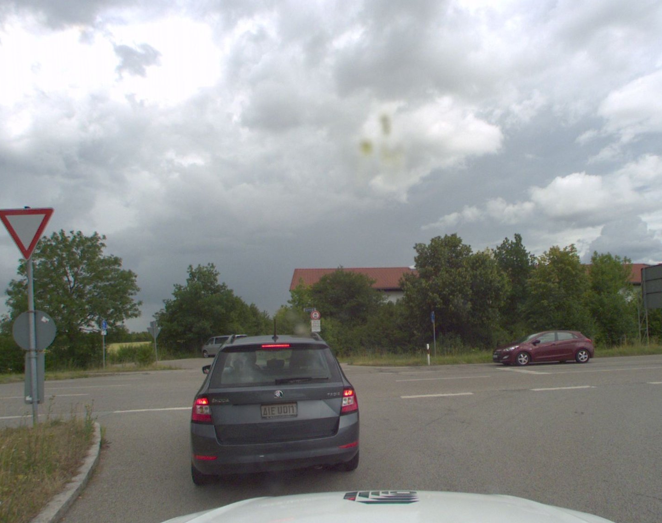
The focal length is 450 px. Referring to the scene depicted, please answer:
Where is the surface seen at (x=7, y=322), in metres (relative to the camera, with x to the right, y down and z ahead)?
(-19.78, 3.88, 29.48)

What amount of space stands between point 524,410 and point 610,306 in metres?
26.8

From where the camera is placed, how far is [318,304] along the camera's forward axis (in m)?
36.0

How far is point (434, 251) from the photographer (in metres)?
30.1

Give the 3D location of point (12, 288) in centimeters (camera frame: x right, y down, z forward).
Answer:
(-1984, 186, 3031)

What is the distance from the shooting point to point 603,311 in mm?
29030

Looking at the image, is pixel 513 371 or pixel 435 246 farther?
pixel 435 246

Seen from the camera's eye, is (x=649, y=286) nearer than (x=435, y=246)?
Yes

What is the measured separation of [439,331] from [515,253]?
11.6 metres

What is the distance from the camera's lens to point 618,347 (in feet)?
75.7

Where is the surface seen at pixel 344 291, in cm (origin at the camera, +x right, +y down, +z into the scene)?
(123, 242, 3635)

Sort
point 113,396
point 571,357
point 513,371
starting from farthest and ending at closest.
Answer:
1. point 571,357
2. point 513,371
3. point 113,396

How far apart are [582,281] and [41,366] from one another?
35110 mm

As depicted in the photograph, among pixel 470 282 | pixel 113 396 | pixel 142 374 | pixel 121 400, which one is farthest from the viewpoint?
pixel 470 282

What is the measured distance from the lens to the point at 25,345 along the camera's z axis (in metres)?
28.6

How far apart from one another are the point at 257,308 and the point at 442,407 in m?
71.0

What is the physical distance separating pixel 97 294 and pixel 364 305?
18.4 metres

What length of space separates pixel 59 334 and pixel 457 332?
27.4 m

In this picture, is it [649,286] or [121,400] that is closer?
[121,400]

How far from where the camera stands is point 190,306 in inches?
1732

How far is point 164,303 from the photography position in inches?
1747

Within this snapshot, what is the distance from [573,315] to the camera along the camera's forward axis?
28.3m

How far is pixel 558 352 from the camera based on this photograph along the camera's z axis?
17349 mm
